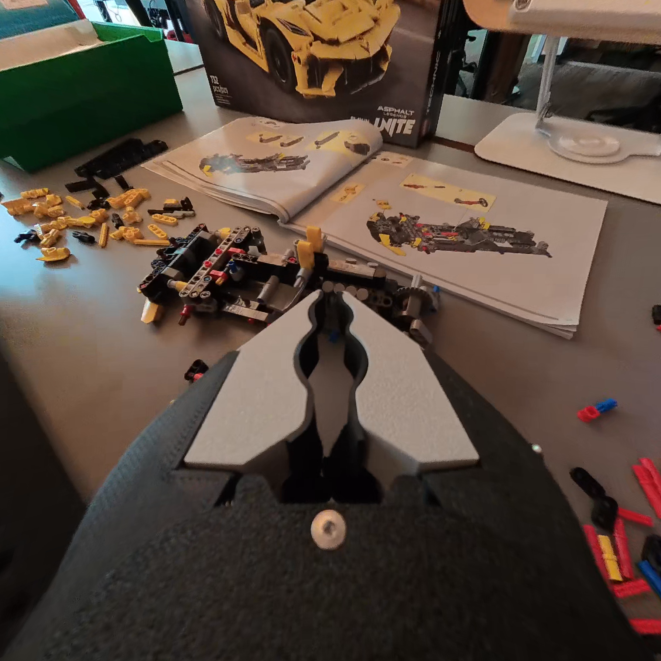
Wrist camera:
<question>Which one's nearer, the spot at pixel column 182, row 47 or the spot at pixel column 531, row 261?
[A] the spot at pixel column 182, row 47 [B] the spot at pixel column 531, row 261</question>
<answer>[B]</answer>
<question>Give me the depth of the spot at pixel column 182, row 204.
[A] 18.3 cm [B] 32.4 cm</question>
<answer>[B]</answer>
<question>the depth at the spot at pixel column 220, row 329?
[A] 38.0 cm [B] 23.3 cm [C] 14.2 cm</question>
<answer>[B]</answer>
